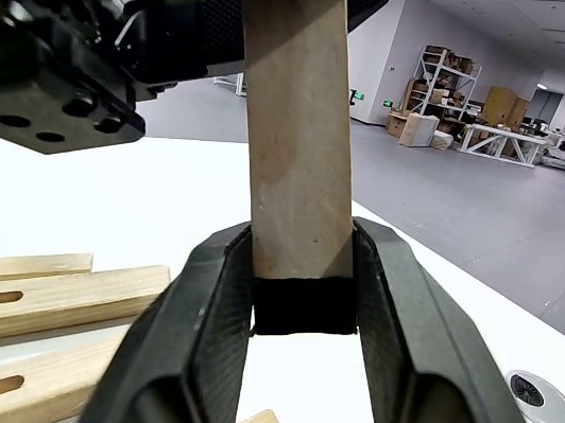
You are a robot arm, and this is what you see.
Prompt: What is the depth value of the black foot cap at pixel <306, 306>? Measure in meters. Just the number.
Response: 0.091

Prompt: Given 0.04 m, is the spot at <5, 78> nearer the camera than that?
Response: no

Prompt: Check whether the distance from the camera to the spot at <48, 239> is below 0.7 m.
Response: yes

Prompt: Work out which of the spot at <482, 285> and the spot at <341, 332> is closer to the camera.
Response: spot at <341, 332>

